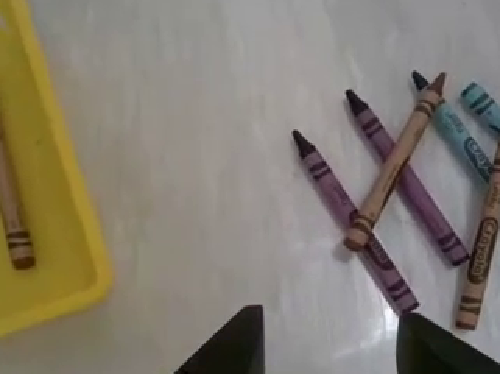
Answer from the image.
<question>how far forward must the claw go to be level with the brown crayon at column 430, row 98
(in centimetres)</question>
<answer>14.4 cm</answer>
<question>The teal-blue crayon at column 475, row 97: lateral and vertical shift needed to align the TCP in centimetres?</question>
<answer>right: 7.7 cm, up: 4.0 cm</answer>
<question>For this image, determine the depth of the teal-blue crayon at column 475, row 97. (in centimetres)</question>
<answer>23.4 cm</answer>
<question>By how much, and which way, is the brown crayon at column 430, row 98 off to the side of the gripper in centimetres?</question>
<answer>right: 5.5 cm</answer>
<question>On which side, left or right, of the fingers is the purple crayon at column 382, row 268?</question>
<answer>right</answer>
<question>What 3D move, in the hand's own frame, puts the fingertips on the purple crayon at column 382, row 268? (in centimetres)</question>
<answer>right: 2.9 cm, down: 2.7 cm, forward: 10.0 cm</answer>
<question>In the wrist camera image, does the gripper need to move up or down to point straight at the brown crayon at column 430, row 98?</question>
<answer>up</answer>
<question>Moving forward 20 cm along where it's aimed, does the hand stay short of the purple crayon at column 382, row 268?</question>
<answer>no</answer>
